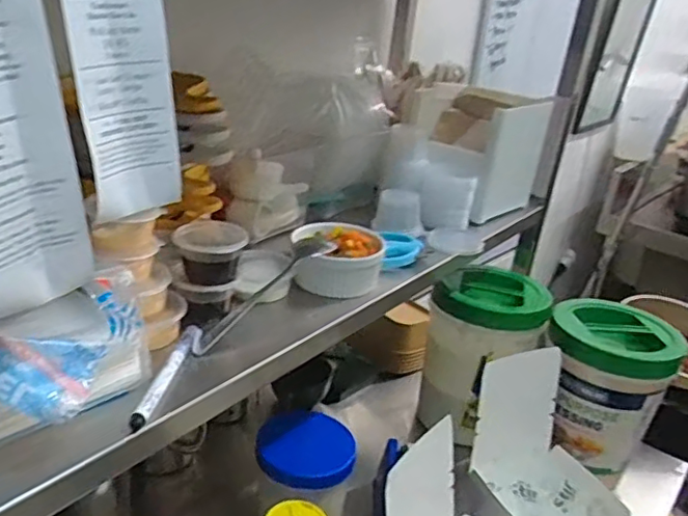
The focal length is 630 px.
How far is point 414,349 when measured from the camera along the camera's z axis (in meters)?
1.048

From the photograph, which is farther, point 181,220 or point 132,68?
point 181,220

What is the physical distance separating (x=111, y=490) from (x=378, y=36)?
74.5 centimetres

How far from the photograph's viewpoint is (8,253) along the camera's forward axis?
296mm

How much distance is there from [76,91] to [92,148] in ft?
0.091

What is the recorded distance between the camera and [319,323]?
63.1cm

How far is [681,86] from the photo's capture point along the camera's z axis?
1.672 meters

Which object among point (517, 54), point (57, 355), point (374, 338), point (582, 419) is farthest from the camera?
point (517, 54)

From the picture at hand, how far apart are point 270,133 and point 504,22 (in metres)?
0.816

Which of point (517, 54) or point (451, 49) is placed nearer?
point (451, 49)

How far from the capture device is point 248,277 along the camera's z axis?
61.5cm

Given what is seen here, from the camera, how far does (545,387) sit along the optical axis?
830 millimetres

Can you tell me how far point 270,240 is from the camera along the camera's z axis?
0.764 metres

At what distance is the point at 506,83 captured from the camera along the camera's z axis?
1.571m

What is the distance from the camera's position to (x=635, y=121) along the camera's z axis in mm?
1929

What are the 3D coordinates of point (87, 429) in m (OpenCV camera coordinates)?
(-0.192, 0.128, 0.450)

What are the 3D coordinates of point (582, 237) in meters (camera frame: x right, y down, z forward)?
(0.715, -0.058, 2.006)

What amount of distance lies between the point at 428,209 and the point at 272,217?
0.659 ft

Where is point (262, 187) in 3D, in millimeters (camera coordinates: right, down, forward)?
(-93, -77, 705)

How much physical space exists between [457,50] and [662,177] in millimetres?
1272

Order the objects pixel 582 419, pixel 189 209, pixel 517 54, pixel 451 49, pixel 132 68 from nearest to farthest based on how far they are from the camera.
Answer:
pixel 132 68 → pixel 189 209 → pixel 582 419 → pixel 451 49 → pixel 517 54

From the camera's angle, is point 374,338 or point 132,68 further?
point 374,338

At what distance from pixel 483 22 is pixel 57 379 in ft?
3.774
